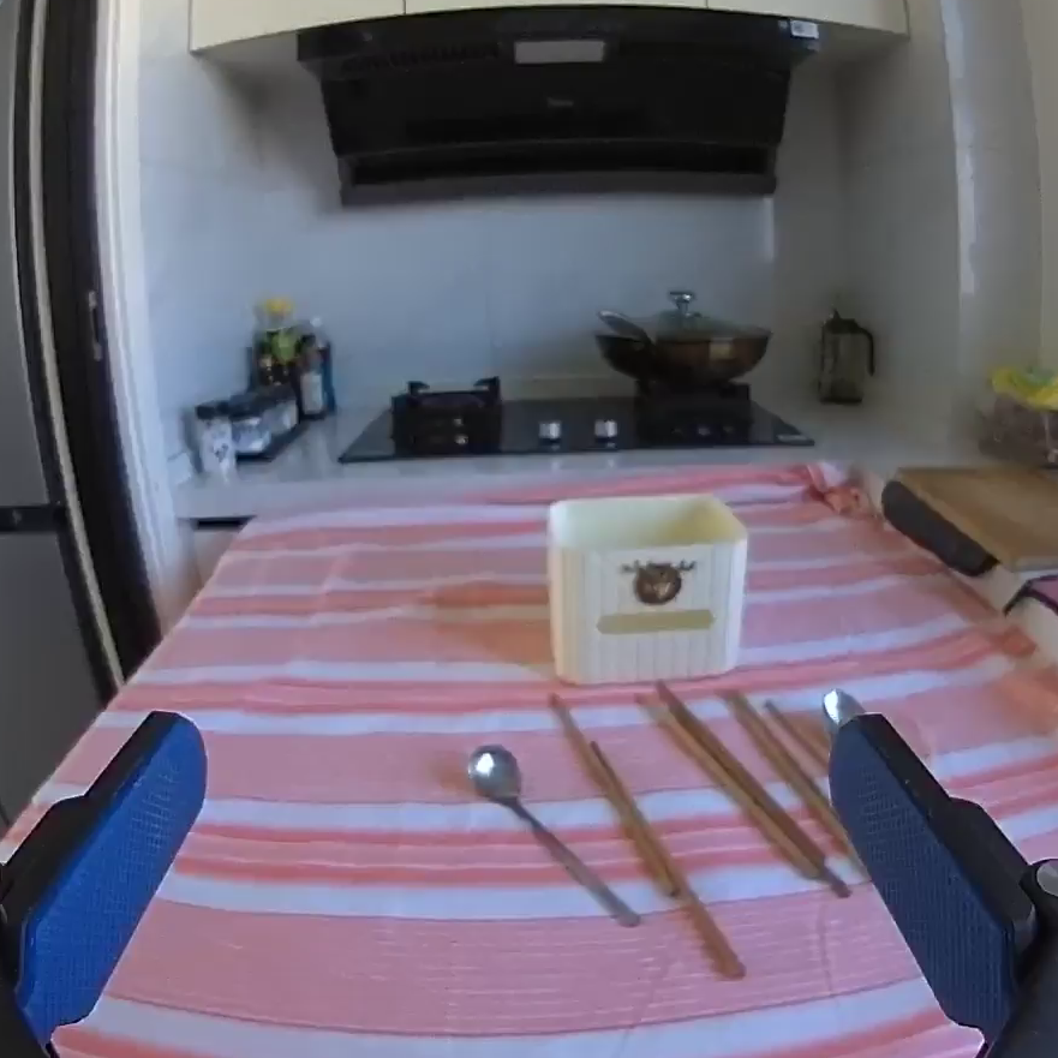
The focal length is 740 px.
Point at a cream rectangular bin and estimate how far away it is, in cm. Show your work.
Pixel: (644, 577)
Opposite edges: (550, 592), (744, 584)
Apparent size = sqrt((744 - 550)**2 + (592 - 584)**2) = 194 px
Actual size ~ 16.0 cm
Depth = focal length * actual size / apparent size = 740 * 16.0 / 194 = 61.0 cm
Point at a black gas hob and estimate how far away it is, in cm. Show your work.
Pixel: (477, 420)
Opposite edges: (371, 422), (757, 407)
Apparent size = sqrt((757 - 371)**2 + (422 - 407)**2) = 386 px
Actual size ~ 71.5 cm
Depth = focal length * actual size / apparent size = 740 * 71.5 / 386 = 137.1 cm
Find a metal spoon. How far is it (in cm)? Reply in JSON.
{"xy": [491, 766], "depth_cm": 49.1}
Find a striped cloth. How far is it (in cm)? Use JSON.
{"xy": [357, 984], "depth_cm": 33.1}
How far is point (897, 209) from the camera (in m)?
1.20
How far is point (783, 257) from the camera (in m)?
1.49
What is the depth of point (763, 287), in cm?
151.7
